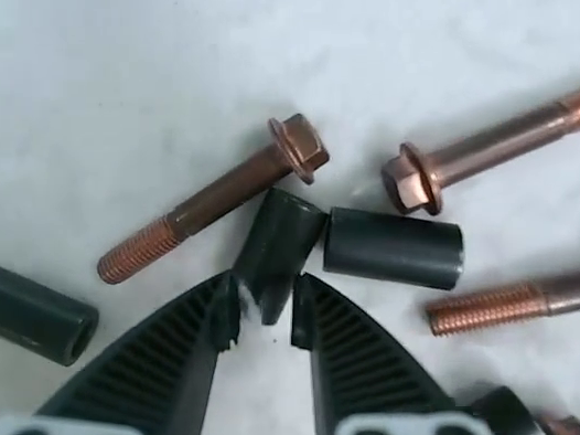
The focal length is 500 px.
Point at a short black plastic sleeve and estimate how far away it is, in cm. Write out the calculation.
Pixel: (278, 240)
Opposite edges: (252, 296), (301, 199)
Apparent span = sqrt((301 - 252)^2 + (296 - 199)^2) = 109 px
Actual span ≈ 2.9 cm
Depth = focal length * actual span / apparent span = 500 * 2.9 / 109 = 13.3 cm
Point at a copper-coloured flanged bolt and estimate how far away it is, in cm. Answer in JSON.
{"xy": [212, 198], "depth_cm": 13.0}
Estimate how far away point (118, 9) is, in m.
0.14
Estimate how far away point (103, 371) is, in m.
0.09
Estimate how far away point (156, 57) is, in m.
0.14
